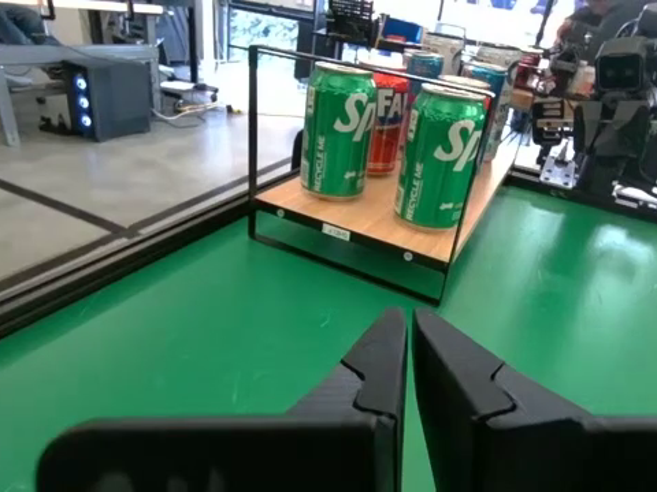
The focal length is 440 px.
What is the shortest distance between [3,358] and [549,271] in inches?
18.26

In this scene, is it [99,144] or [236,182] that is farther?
[99,144]

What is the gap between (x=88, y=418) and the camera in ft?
0.866

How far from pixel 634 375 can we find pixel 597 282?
5.46 inches

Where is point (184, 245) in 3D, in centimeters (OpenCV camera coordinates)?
(-13.3, 0.0, 42.4)

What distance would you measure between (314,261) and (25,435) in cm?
24.6

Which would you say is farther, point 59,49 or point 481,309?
point 59,49

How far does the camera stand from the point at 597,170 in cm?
63.9

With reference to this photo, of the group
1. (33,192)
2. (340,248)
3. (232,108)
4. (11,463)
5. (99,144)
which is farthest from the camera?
(232,108)

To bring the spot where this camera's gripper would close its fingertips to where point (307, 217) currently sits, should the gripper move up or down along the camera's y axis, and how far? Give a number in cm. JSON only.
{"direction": "up", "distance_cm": 4.5}

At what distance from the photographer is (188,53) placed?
4.209m

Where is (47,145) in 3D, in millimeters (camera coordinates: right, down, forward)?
(-1715, -616, 2861)

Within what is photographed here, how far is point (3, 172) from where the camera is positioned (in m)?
2.433

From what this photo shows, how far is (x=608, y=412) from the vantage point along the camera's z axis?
0.931 ft

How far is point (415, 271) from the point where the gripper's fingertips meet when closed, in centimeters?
29.4

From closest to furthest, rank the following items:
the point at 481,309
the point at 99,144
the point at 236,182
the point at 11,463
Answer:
1. the point at 11,463
2. the point at 481,309
3. the point at 236,182
4. the point at 99,144

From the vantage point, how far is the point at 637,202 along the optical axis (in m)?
0.617

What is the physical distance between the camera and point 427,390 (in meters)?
0.084

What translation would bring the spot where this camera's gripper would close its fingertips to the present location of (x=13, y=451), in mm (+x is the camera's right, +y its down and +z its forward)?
(-184, 88, 136)

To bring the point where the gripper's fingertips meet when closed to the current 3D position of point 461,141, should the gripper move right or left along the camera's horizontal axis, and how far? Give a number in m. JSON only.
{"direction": "right", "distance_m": 0.088}

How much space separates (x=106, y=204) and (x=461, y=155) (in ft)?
7.301

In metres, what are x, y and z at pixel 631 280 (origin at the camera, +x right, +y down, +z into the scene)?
(0.321, 0.037, 0.439)

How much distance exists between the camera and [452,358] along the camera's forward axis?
7.5 cm

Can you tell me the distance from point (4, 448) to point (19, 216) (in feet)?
7.161

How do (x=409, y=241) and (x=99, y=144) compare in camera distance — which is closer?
(x=409, y=241)

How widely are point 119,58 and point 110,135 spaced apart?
1.666 ft

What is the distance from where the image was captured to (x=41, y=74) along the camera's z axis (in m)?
2.936
